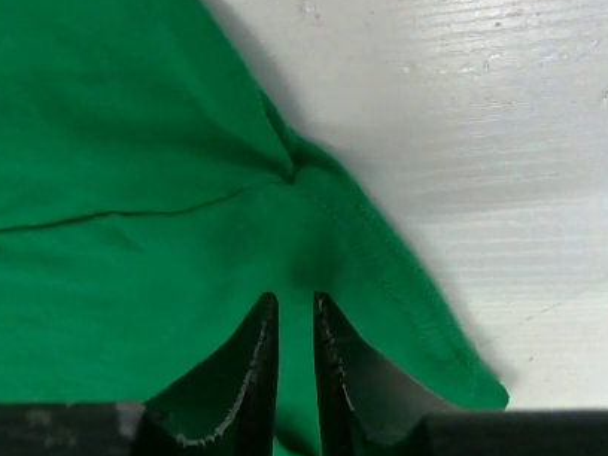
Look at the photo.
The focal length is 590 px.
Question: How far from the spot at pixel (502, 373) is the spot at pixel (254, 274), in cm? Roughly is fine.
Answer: 10 centimeters.

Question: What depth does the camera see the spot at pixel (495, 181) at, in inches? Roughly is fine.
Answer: 6 inches.

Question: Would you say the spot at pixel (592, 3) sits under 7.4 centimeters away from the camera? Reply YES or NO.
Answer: NO.

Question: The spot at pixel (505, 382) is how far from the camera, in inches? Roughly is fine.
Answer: 8 inches.

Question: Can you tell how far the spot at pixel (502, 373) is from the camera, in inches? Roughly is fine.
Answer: 8 inches.

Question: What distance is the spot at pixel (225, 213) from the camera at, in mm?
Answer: 151 millimeters.

